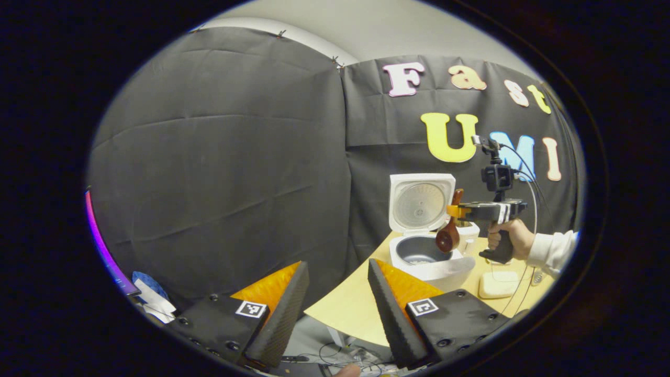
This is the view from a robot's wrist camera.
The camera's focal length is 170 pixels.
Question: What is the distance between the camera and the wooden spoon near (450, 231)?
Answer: I'd say 31.8 centimeters.

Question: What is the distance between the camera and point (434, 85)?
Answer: I'd say 73.3 centimeters.

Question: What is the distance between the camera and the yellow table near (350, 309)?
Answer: I'd say 40.4 centimeters.

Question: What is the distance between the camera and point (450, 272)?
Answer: I'd say 31.6 centimeters.

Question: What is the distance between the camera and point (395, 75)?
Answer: I'd say 85.5 centimeters.

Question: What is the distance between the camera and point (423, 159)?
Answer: I'd say 90.4 centimeters.

